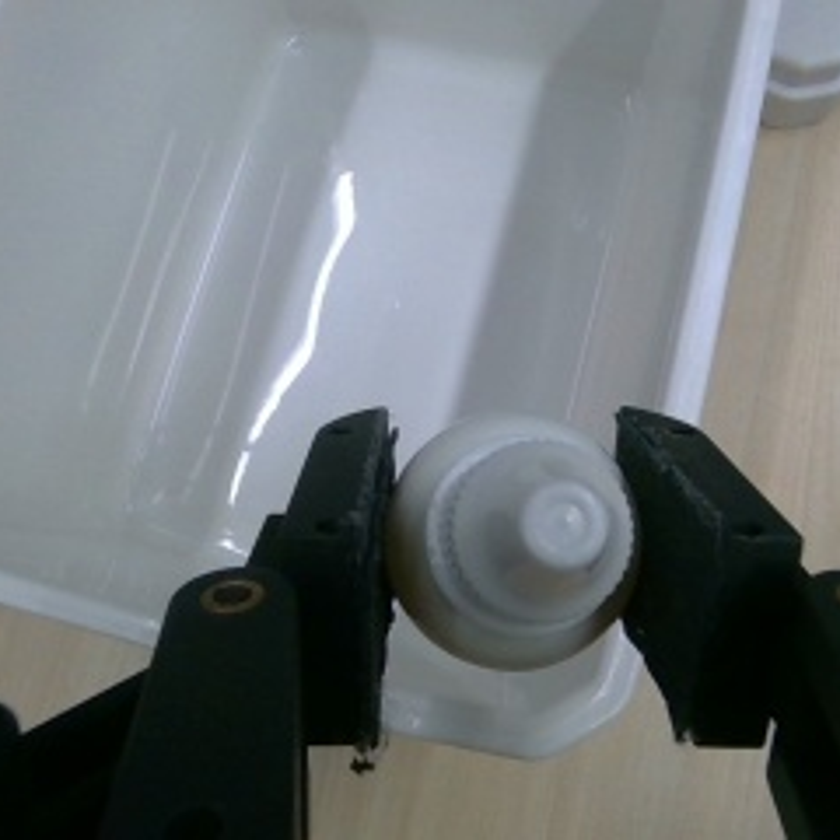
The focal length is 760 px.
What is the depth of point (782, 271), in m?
0.285
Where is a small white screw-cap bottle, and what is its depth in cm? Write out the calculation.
Location: (519, 544)
Edge pixels: (514, 418), (514, 670)
Size in pixels = 670 - 418 = 252 px
Physical size ≈ 2.9 cm
Depth = focal length × physical size / size in pixels = 760 × 2.9 / 252 = 8.7 cm
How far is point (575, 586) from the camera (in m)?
0.082
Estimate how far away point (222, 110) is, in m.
0.298
